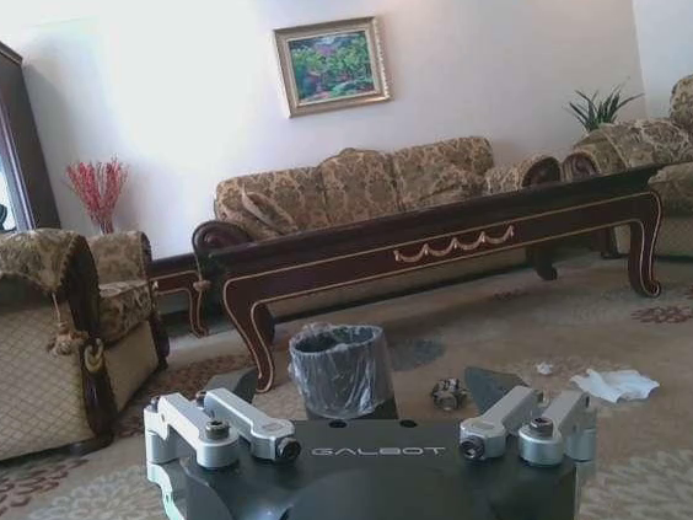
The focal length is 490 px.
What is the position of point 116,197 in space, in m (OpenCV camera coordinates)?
(-1.639, -0.445, 3.412)

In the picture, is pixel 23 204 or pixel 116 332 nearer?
pixel 116 332

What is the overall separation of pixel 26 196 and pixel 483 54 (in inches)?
135.91

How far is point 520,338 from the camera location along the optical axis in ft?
5.57

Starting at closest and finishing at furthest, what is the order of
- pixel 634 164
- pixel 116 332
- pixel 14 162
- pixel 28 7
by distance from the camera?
pixel 116 332
pixel 634 164
pixel 14 162
pixel 28 7

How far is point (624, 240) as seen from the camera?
2667 mm

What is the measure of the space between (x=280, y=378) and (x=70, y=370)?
2.300ft

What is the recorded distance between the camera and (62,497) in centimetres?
115.5

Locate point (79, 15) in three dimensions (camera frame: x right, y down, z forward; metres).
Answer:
(-1.891, -1.730, 3.391)

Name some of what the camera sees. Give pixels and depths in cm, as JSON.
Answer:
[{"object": "paper", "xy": [612, 385], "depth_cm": 117.0}, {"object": "bin", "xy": [338, 369], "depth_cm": 104.2}, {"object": "ball", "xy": [446, 397], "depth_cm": 122.7}]

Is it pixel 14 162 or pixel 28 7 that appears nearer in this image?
pixel 14 162

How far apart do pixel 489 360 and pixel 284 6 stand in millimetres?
3161

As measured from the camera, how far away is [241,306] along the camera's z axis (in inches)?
64.38

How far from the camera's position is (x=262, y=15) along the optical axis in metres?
3.59

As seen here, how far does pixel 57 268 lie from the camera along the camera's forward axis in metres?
1.25

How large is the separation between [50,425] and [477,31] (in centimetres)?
386.6

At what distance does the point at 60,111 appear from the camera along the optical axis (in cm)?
340.2

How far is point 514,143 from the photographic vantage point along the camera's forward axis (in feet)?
12.89
